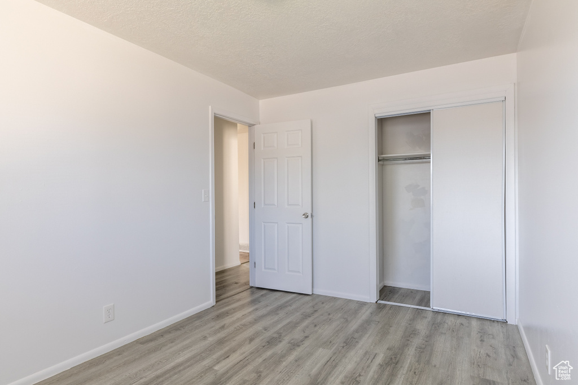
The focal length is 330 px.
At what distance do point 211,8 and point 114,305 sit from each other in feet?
7.63

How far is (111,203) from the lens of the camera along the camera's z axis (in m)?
2.58

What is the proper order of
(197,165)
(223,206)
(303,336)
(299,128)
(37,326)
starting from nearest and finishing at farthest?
(37,326) < (303,336) < (197,165) < (299,128) < (223,206)

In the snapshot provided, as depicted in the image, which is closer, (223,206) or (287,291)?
(287,291)

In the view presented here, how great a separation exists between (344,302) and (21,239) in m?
2.96

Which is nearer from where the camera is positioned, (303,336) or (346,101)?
(303,336)

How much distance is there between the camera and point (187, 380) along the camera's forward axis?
214 cm

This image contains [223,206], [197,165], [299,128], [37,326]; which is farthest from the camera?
[223,206]

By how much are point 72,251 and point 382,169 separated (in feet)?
11.3

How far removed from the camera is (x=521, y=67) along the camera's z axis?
269 cm

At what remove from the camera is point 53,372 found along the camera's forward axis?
2.20 metres

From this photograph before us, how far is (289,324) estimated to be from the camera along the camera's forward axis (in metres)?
3.05

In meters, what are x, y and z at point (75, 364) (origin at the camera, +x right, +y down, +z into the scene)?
(-1.50, 1.21, 2.32)

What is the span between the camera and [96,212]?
247 centimetres

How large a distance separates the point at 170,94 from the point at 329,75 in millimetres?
1642

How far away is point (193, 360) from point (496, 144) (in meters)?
3.17

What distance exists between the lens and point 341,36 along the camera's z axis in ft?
8.70

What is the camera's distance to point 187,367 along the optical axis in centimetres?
231

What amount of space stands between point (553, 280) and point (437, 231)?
5.70ft

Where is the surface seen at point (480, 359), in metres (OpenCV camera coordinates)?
(1.38, 1.20, 2.37)

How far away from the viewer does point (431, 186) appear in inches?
132

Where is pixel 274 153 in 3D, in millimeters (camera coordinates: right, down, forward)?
(-189, -493, 4176)

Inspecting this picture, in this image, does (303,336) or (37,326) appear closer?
(37,326)
